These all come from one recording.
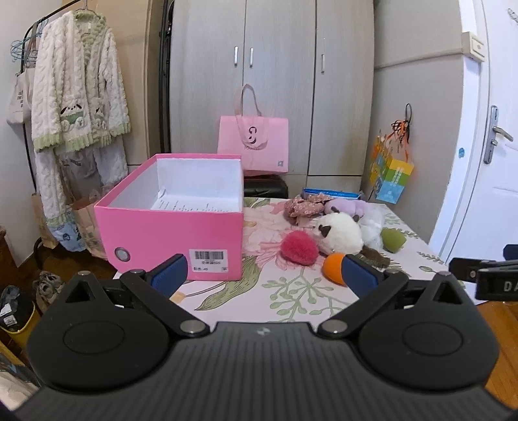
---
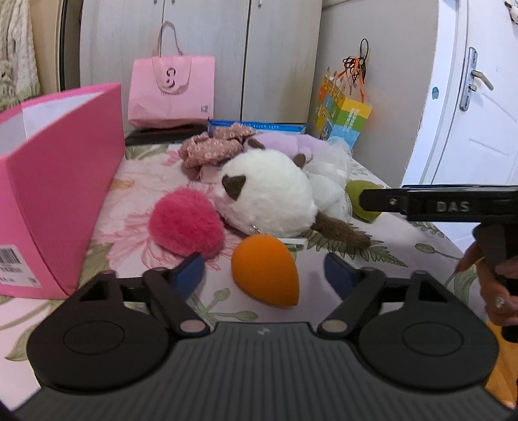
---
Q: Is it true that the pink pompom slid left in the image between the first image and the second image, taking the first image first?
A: yes
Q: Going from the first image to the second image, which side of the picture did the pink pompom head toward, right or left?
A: left
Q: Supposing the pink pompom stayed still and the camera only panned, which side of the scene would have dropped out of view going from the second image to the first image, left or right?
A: right
